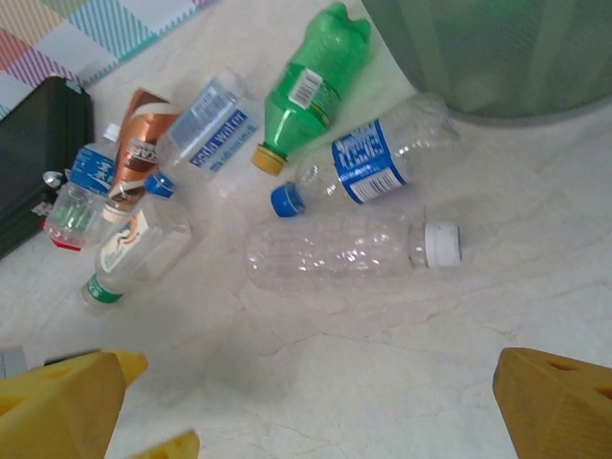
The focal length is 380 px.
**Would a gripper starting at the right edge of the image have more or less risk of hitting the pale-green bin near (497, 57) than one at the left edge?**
more

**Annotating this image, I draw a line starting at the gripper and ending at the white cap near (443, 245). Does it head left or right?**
right

